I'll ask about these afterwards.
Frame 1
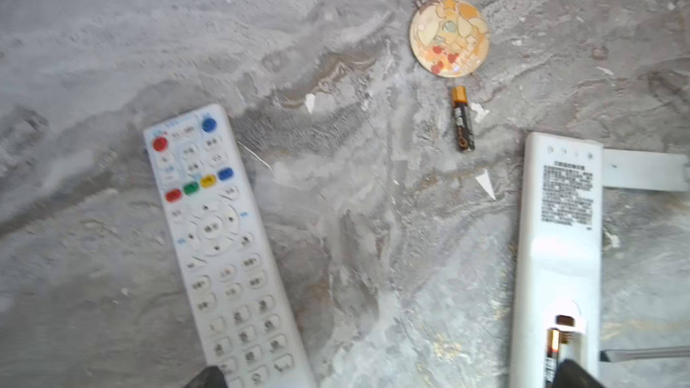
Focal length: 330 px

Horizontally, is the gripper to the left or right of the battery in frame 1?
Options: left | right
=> left
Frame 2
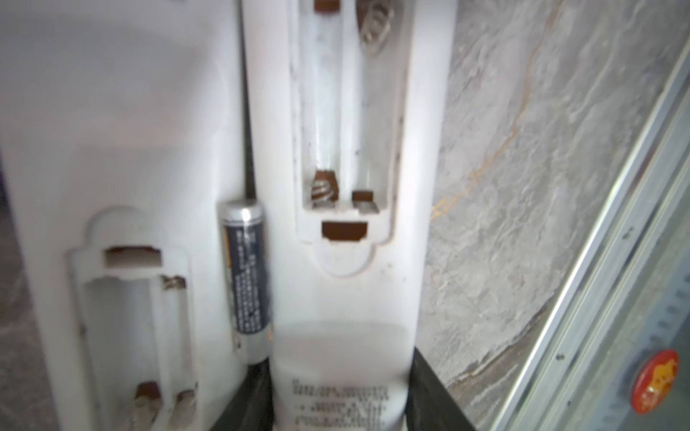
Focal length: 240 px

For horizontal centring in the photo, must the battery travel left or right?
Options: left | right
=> right
